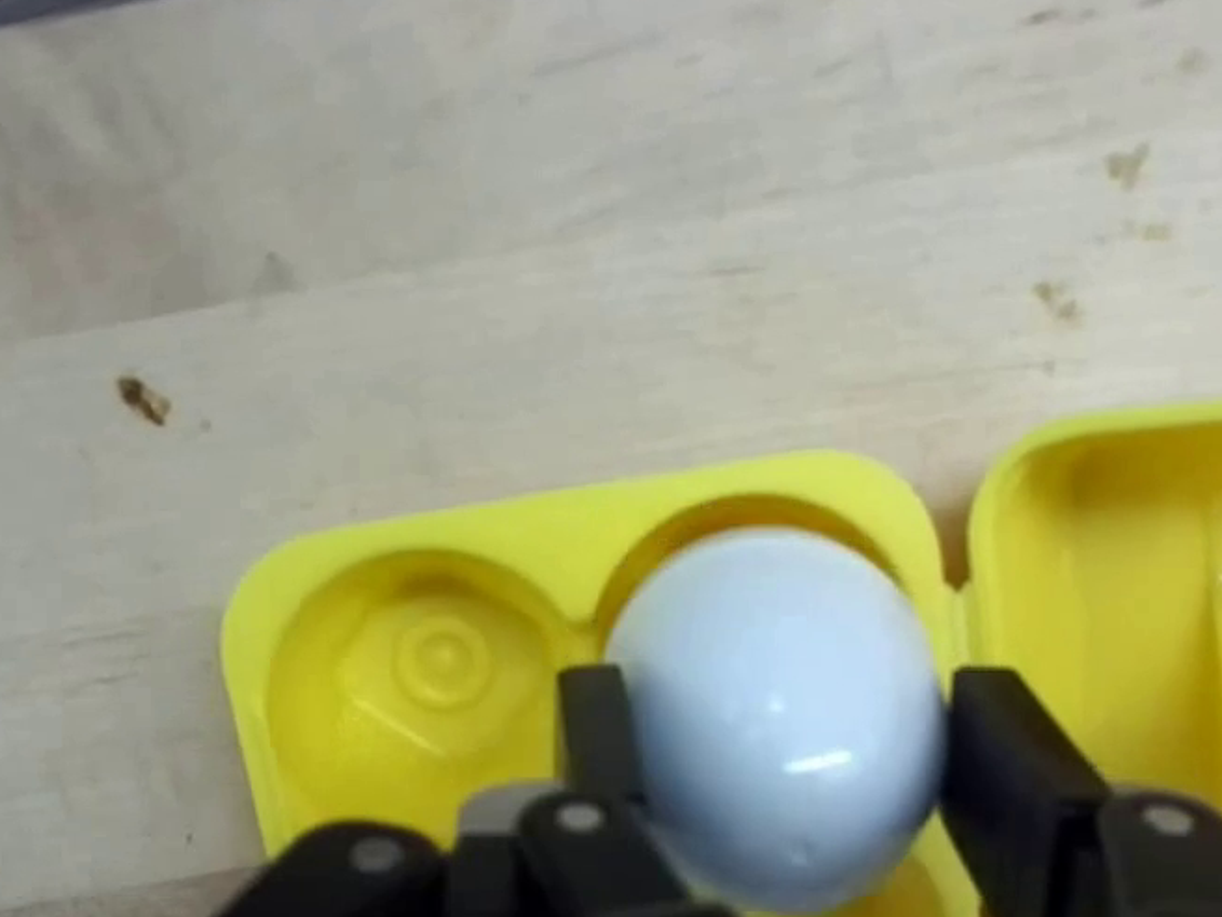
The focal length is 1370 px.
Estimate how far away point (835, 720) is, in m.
0.16
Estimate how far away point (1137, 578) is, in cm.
20.9
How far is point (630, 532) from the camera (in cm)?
19.0
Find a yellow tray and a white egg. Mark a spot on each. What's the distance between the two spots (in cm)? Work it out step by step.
Yellow tray: pixel (410, 619), depth ≈ 21.7 cm
White egg: pixel (773, 656), depth ≈ 16.6 cm
Gap across the image ≈ 4.9 cm
Depth gap = 21.7 - 16.6 = 5.1 cm
Distance = √(gap across the image² + depth gap²) = √(4.9² + 5.1²) = 7.1 cm
